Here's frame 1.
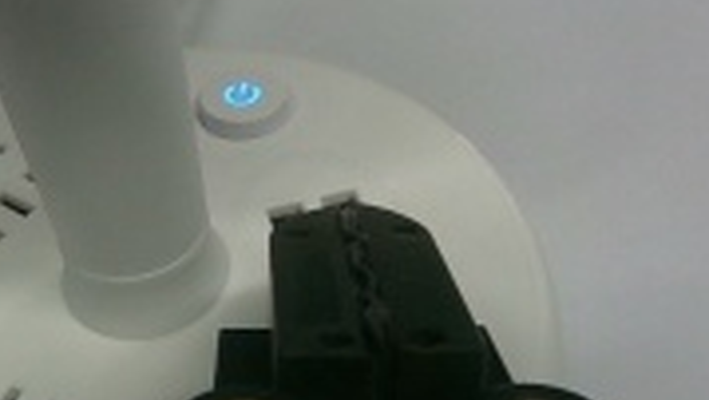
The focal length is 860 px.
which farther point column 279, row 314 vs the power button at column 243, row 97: the power button at column 243, row 97
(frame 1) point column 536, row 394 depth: 0.077 meters
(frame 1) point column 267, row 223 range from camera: 0.131 meters
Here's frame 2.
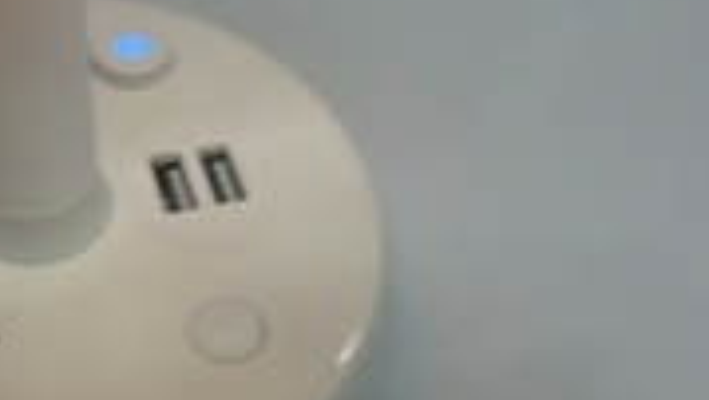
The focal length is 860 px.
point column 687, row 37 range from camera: 0.250 meters
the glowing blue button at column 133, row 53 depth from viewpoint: 0.162 meters
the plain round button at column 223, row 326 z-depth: 0.130 meters
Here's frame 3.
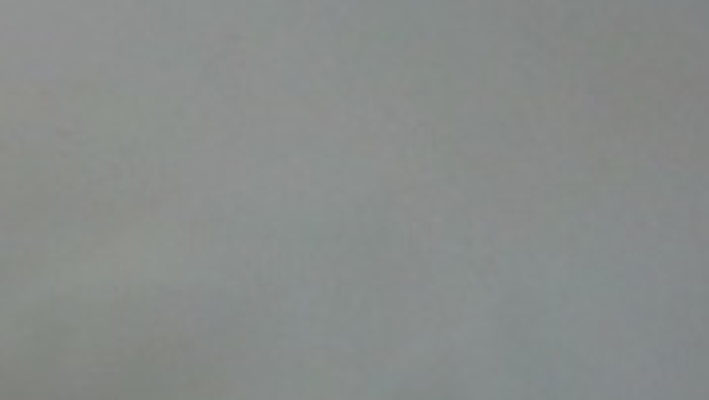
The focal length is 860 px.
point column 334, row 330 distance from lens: 0.190 meters
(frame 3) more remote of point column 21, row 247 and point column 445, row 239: point column 445, row 239
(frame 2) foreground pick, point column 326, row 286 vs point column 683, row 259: point column 326, row 286
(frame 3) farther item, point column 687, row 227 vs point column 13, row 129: point column 687, row 227
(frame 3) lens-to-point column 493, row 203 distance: 0.229 meters
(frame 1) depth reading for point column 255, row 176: 0.138 meters
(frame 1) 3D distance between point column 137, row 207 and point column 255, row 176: 0.036 meters
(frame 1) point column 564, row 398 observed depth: 0.077 meters
